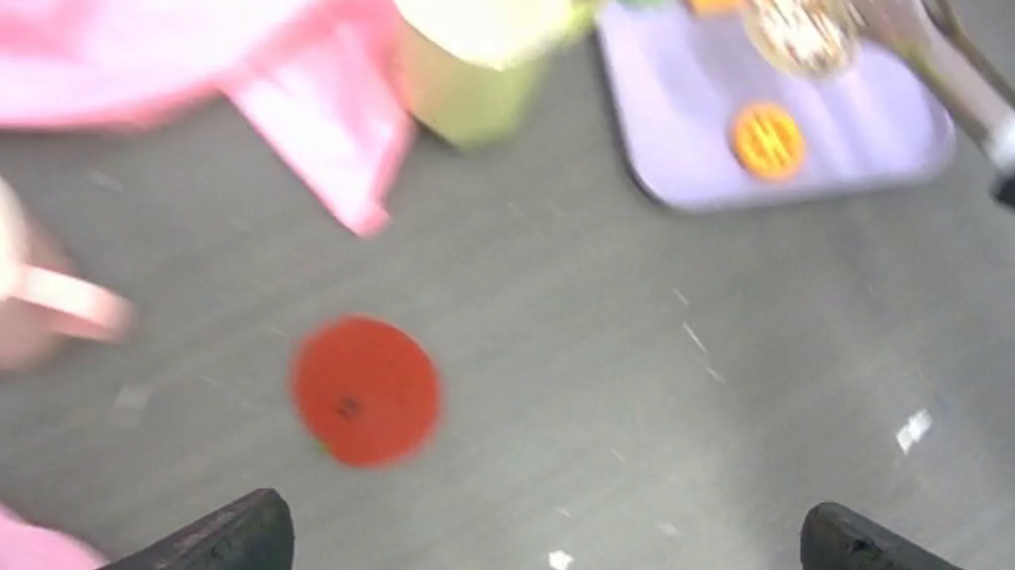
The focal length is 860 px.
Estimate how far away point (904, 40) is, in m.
0.40
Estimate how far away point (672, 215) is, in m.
0.52
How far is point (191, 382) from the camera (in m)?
0.45
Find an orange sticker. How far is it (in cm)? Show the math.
Pixel: (769, 147)
Edge pixels: (733, 142), (803, 142)
Apparent span = 803 - 733 = 70 px
True span ≈ 4.6 cm
Distance = focal length × true span / apparent span = 860 × 4.6 / 70 = 56.5 cm
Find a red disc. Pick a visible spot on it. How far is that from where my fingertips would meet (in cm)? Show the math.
Where the fingertips would meet: pixel (541, 515), depth ≈ 14.9 cm
Red disc: pixel (366, 378), depth ≈ 47.2 cm
Forward = object depth - fingertip depth = 47.2 - 14.9 = 32.3 cm
Right of the fingertips ≈ -10.1 cm
Down from the fingertips ≈ -3.7 cm
Total distance = √(forward² + right² + down²) = √(32.3² + (-10.1)² + (-3.7)²) = 34.0 cm
